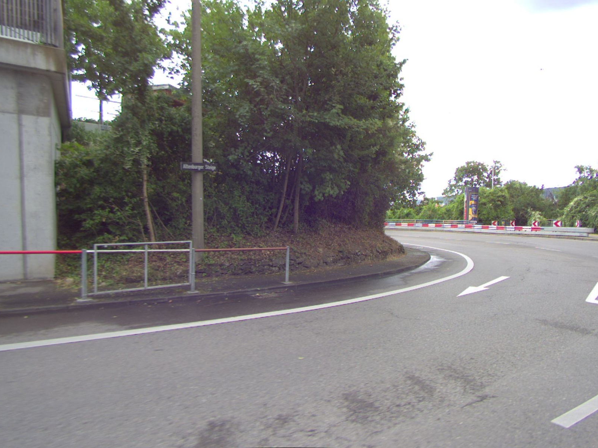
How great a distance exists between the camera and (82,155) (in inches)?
340

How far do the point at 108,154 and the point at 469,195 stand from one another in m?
41.1

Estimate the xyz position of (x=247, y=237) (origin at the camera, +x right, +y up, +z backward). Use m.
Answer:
(-1.63, -0.41, -11.58)

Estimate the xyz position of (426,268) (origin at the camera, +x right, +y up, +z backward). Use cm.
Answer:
(466, -158, -1356)

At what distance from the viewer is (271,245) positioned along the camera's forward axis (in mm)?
11465

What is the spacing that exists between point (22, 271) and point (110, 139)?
3319 millimetres

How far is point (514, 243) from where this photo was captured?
25.3m

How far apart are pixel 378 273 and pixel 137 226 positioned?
7444 mm

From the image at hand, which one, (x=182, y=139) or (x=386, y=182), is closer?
(x=182, y=139)

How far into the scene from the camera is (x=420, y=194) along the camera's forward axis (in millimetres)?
58184

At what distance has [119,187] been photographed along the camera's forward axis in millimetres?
9655

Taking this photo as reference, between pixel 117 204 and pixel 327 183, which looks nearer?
pixel 117 204

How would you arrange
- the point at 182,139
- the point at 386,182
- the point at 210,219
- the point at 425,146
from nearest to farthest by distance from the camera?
the point at 182,139 < the point at 210,219 < the point at 425,146 < the point at 386,182

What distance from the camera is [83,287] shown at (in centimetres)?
684

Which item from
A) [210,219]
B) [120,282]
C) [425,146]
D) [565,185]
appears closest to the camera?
[120,282]

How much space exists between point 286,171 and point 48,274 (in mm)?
7474

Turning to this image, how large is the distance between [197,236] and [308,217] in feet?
17.0

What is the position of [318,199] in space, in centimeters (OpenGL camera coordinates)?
(83, 102, -1584)

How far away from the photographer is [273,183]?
1384 centimetres

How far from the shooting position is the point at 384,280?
422 inches

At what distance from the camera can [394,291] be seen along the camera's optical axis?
345 inches

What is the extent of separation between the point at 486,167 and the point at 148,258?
188ft

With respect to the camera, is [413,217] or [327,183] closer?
[327,183]
